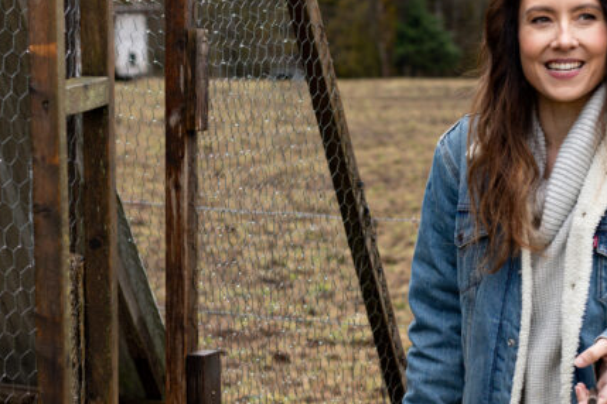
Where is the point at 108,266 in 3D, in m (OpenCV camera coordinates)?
(-0.32, 0.11, 2.35)

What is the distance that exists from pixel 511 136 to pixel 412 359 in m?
0.44

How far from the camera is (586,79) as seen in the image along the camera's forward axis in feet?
7.70

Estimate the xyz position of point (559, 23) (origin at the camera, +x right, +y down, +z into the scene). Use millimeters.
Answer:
(403, -281, 2333)

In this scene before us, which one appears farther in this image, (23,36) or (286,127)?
(286,127)

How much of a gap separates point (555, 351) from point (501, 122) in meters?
0.39

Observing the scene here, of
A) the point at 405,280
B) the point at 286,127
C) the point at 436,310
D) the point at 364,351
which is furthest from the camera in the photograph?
the point at 405,280

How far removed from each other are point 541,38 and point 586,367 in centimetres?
53

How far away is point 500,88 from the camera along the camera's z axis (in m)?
2.46

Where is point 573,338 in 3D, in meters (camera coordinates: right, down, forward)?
(0.42, 0.22, 2.28)

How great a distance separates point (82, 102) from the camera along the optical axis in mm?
2209

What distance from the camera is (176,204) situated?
2.60 m

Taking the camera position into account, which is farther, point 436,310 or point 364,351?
point 364,351

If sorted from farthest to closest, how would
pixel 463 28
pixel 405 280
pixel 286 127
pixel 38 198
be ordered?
pixel 463 28
pixel 405 280
pixel 286 127
pixel 38 198

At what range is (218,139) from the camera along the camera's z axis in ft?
9.92

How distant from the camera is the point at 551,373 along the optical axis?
2.31 meters

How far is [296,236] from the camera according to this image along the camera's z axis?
8.62m

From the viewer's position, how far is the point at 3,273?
121 inches

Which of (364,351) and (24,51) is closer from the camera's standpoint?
(24,51)

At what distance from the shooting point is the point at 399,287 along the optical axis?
27.3 feet

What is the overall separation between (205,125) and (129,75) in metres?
1.42

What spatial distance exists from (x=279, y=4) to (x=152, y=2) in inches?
11.5

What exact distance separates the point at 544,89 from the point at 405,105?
699 inches
